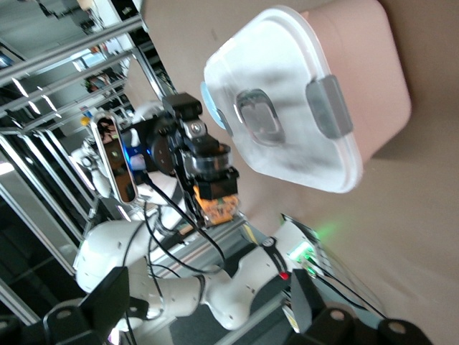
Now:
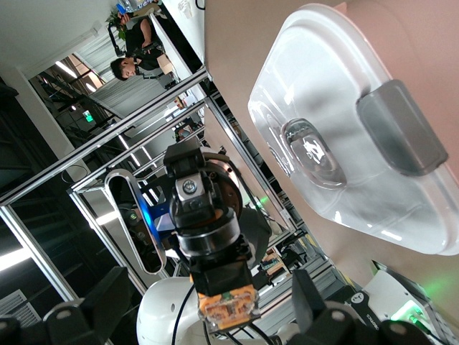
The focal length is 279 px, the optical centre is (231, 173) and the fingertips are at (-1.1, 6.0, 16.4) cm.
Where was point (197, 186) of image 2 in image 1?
[202, 128]
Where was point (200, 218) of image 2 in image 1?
[211, 148]
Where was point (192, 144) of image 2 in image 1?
[193, 97]
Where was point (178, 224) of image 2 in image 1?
[196, 151]
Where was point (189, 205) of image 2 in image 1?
[197, 140]
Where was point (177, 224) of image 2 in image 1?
[195, 151]
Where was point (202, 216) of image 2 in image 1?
[212, 147]
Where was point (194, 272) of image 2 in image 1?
[200, 186]
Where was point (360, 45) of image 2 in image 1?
[315, 46]
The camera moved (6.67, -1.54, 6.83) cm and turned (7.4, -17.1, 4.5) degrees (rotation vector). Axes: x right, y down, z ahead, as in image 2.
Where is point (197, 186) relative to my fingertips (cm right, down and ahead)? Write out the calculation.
Match in image 1: (202, 128)
Lens distortion: small
With the camera's turn undone = (202, 128) rotated by (-7.4, 17.1, -4.5) degrees = (284, 163)
Shift in x = 284 - 197 = 87 px
Pixels from centre = 284 - 231 = 53 px
Depth = (focal length · move right - pixels from centre · move ahead) / shift = (279 · 6.67 - 53 · 6.83) / 87 = (1860.93 - 361.99) / 87 = 1498.94 / 87 = 17.2 cm
Right of the camera = (x - centre x) · depth / focal length = (197 - 231) · 17.2 / 279 = -2.1 cm
Down from the camera = (y - centre y) · depth / focal length = (186 - 173) · 17.2 / 279 = 0.8 cm
From the fingertips = (right, down, depth) - fingertips = (-2.1, 0.8, 17.2) - (-1.1, 6.0, 16.4) = (-1.0, -5.2, 0.8) cm
Between the fingers? no
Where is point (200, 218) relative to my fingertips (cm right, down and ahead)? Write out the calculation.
Match in image 1: (211, 148)
Lens distortion: small
With the camera's turn undone = (211, 148) rotated by (-7.4, 17.1, -4.5) degrees = (295, 183)
Shift in x = 295 - 200 = 95 px
Pixels from centre = 295 - 231 = 64 px
Depth = (focal length · move right - pixels from centre · move ahead) / shift = (279 · 6.67 - 64 · 6.83) / 95 = (1860.93 - 437.12) / 95 = 1423.81 / 95 = 15.0 cm
Right of the camera = (x - centre x) · depth / focal length = (200 - 231) · 15.0 / 279 = -1.7 cm
Down from the camera = (y - centre y) · depth / focal length = (218 - 173) · 15.0 / 279 = 2.4 cm
From the fingertips = (right, down, depth) - fingertips = (-1.7, 2.4, 15.0) - (-1.1, 6.0, 16.4) = (-0.6, -3.6, -1.4) cm
Between the fingers? no
